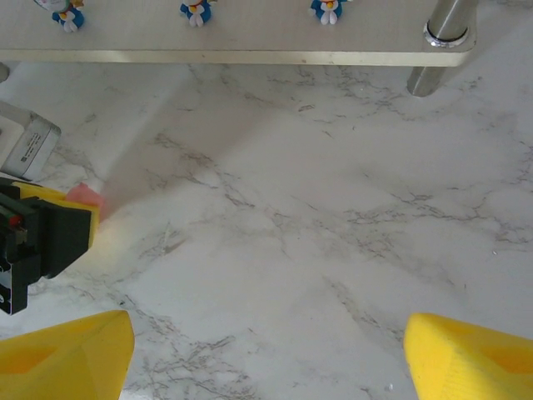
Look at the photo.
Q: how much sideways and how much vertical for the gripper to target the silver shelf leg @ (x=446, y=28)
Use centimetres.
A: right: 12.2 cm / up: 8.8 cm
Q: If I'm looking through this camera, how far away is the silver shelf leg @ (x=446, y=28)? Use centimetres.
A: 22.4 cm
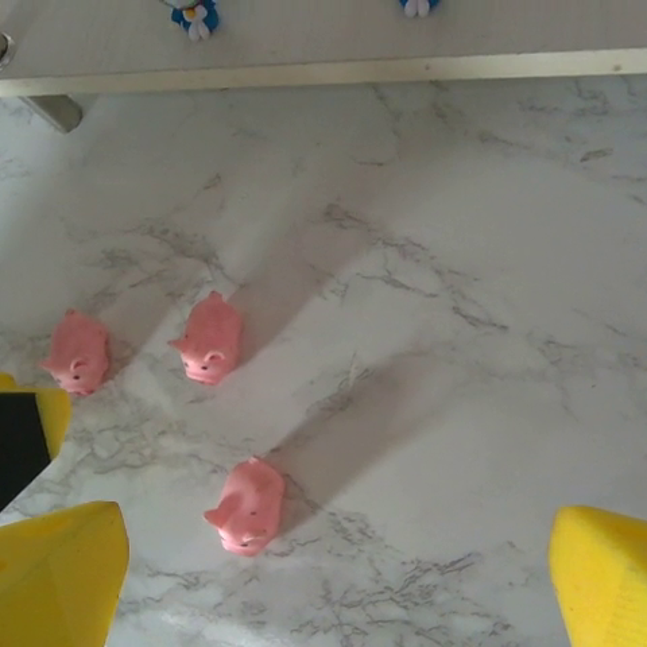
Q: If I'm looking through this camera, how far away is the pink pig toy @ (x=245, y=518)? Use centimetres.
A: 25.2 cm
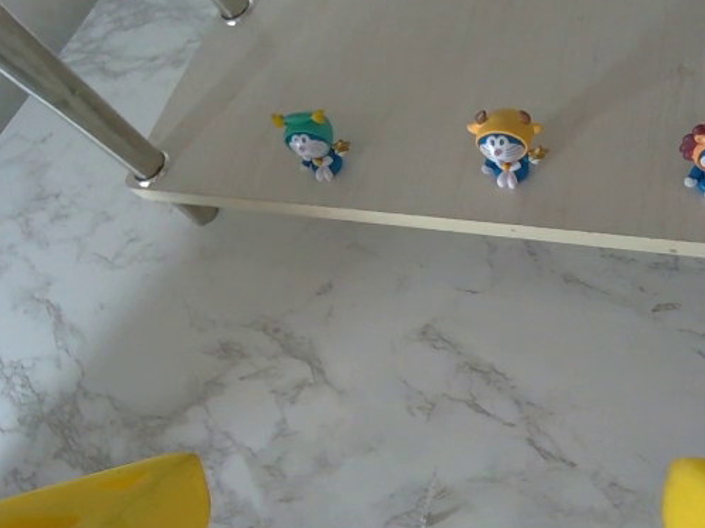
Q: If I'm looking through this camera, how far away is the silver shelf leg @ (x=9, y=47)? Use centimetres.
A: 30.5 cm
